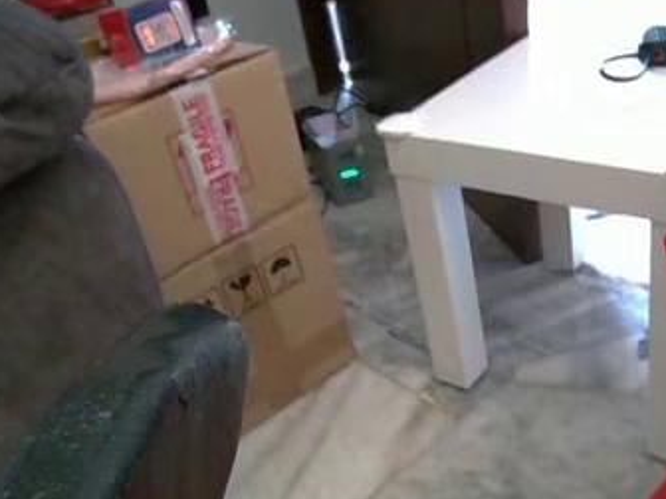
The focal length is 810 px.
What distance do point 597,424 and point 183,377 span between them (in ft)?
2.867

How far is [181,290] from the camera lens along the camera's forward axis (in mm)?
894

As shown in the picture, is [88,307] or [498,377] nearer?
[88,307]

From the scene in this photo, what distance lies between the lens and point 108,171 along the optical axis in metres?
0.603

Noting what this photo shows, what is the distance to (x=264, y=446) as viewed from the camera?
0.967 m

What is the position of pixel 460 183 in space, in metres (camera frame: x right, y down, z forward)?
(0.129, -0.066, 0.799)

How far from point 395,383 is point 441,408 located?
0.079 m

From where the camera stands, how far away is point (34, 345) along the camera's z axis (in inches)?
23.33

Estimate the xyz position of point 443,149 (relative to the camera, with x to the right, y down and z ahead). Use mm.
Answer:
(110, -98, 793)

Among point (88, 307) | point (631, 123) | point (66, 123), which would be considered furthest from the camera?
point (631, 123)

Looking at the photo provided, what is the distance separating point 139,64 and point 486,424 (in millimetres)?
540

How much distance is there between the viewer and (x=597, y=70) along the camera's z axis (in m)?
0.851

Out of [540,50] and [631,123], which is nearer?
[631,123]

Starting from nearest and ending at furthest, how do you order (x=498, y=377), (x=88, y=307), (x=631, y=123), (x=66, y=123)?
(x=66, y=123) < (x=88, y=307) < (x=631, y=123) < (x=498, y=377)

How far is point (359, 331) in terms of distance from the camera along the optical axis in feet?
3.649

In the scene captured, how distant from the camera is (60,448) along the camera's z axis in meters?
0.068

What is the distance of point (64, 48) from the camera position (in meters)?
0.549

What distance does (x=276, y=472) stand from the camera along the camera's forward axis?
3.048 ft

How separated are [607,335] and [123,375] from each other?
991 millimetres

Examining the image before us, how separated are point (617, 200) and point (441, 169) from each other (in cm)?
19.5

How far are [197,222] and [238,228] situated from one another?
5.1cm

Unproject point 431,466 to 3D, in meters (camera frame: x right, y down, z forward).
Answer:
(0.110, 0.245, 0.880)

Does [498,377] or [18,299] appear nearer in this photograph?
[18,299]
